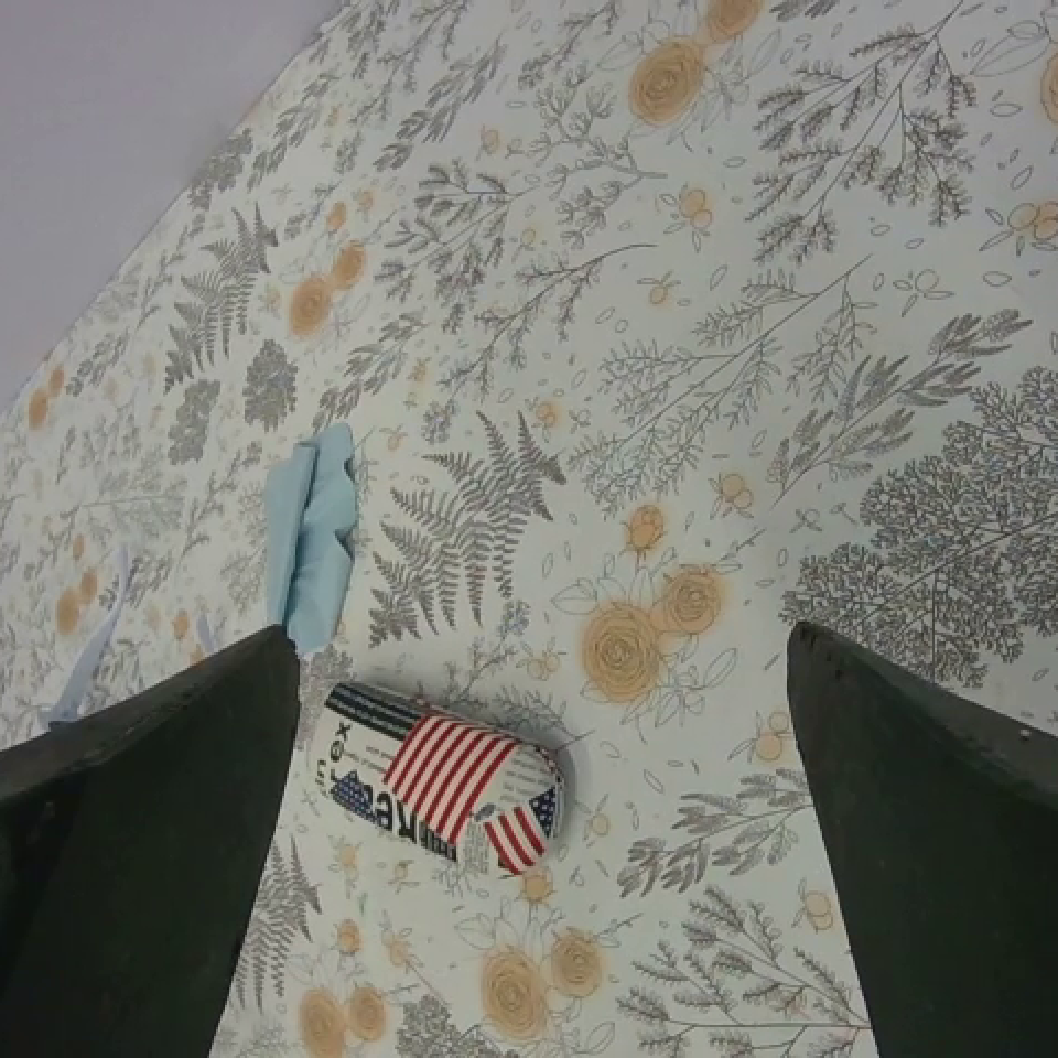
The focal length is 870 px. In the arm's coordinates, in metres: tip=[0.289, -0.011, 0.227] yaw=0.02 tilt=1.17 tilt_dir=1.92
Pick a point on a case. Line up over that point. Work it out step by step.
Case: pixel (446, 776)
Where the gripper would land: (899, 673)
Offset right in the picture ≈ -0.192 m
Offset up in the picture ≈ -0.042 m
Picture right, in the arm's axes = (cos(yaw), sin(yaw)) = (cos(0.02), sin(0.02)) = (1.000, 0.020)
Picture up, in the arm's axes = (-sin(yaw), cos(yaw)) = (-0.020, 1.000)
Move = offset right * picture right + offset up * picture up = -0.192 * (1.000, 0.020) + (-0.042) * (-0.020, 1.000) = (-0.191, -0.046) m
Goal = tip + move = (0.289, -0.011) + (-0.191, -0.046) = (0.098, -0.057) m
Length of the move = sqrt((-0.191)^2 + (-0.046)^2) = 0.196 m
Lined up before moving (within 0.02 m)? 0.196 >= 0.02, so no
